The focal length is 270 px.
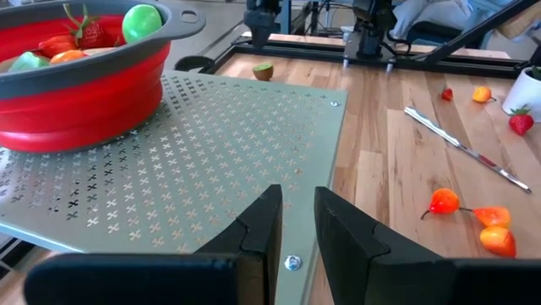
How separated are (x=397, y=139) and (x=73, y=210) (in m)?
0.46

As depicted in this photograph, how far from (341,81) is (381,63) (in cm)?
12.7

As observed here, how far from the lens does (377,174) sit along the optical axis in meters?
0.41

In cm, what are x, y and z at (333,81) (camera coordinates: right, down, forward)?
(14.3, -17.0, 63.7)

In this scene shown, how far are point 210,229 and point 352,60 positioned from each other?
64.7cm

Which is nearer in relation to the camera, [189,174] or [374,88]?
[189,174]

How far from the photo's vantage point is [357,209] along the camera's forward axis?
0.272 ft

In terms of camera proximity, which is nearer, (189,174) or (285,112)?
(189,174)

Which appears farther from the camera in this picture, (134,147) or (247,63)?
(247,63)

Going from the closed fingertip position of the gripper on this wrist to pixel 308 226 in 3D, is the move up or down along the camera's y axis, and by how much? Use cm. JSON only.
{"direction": "down", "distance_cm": 2.4}

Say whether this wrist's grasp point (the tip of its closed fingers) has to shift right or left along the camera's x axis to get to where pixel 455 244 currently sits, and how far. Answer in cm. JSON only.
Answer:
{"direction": "right", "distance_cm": 20.5}

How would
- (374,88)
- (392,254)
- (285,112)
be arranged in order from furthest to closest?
(374,88) → (285,112) → (392,254)

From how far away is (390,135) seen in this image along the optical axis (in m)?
0.48

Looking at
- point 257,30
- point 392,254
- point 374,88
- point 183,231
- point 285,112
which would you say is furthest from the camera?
point 374,88

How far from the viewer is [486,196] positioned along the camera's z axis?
14.58 inches

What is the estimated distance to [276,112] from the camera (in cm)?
26.1

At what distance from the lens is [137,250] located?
0.15 meters

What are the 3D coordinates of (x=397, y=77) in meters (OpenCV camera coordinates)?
(0.297, -0.182, 0.644)

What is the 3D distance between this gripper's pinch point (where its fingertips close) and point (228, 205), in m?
0.08

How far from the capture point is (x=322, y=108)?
26.5 cm

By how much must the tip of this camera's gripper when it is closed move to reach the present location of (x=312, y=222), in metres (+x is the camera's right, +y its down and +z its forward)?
(0.014, 0.022, 0.058)

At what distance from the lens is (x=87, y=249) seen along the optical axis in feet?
0.50

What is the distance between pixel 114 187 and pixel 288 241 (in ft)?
0.41

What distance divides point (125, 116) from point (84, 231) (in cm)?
9.5

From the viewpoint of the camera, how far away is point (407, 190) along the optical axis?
15.03 inches

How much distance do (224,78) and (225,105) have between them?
2.39 inches

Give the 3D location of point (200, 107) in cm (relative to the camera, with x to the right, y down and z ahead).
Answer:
(-7.1, -4.7, 27.1)
